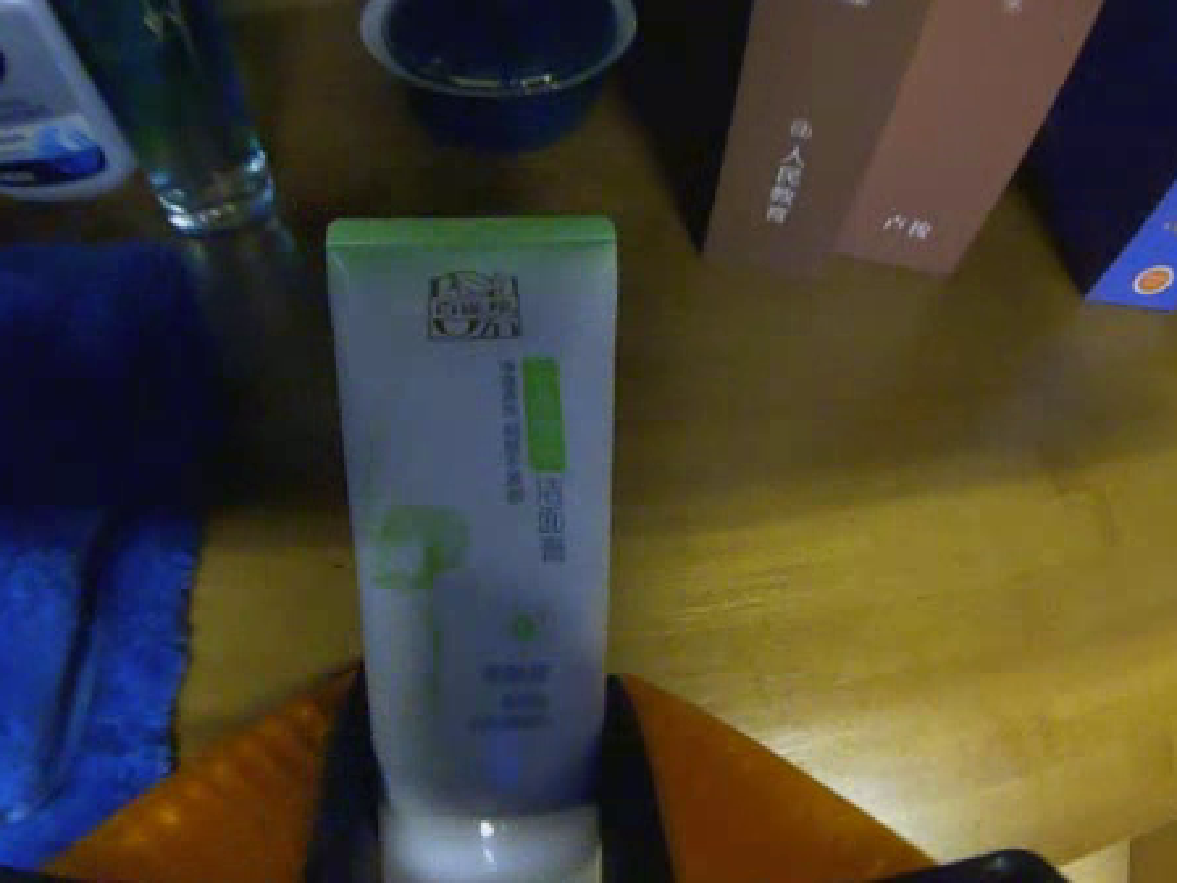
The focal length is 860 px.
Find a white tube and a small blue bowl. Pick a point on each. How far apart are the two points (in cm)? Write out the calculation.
White tube: pixel (468, 293), depth ~ 10.8 cm
Small blue bowl: pixel (505, 22), depth ~ 21.1 cm
Gap across the image ~ 9.1 cm
Depth gap = 21.1 - 10.8 = 10.3 cm
Straight-line distance = sqrt(gap across the image**2 + depth gap**2) = sqrt(9.1**2 + 10.3**2) = 13.7 cm
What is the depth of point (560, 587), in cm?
11.2
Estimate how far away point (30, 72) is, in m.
0.204
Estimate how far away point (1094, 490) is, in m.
0.181
